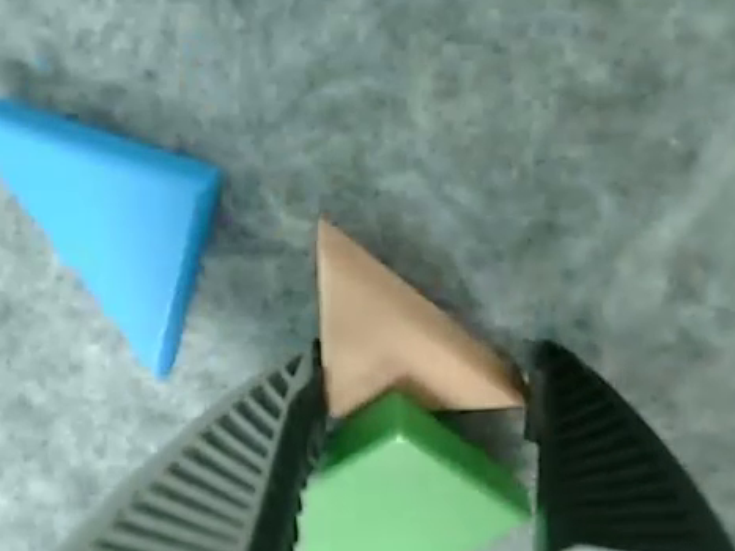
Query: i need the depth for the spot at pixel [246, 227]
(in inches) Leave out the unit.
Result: 3.9
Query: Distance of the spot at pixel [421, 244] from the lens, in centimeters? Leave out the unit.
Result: 9.9
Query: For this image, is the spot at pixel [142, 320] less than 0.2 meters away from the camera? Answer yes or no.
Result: yes
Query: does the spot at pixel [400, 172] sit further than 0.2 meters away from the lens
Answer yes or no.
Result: no
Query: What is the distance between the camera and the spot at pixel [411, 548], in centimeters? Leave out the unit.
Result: 11.3
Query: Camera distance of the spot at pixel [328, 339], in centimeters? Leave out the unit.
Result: 10.1
